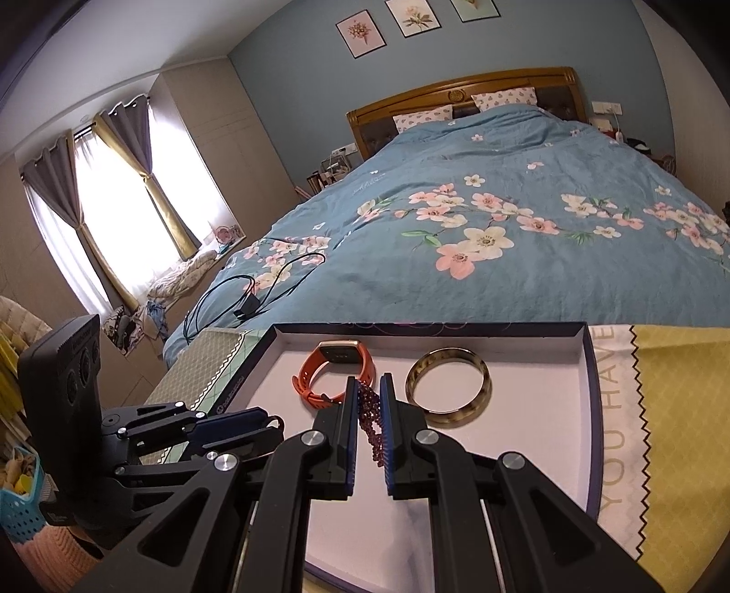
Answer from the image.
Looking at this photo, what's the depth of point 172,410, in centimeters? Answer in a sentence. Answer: The distance between the lens and point 172,410 is 16.4 cm.
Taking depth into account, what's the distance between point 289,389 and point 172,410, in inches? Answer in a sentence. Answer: The distance of point 289,389 from point 172,410 is about 4.6 in.
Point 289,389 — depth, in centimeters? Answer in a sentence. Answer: Along the camera's viewing axis, point 289,389 is 25.6 cm out.
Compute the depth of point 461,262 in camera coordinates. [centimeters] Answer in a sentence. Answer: Relative to the camera, point 461,262 sits at a depth of 40.5 cm.
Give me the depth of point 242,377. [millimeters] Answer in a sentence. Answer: The distance from the camera to point 242,377 is 262 mm.
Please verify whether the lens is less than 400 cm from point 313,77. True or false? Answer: true
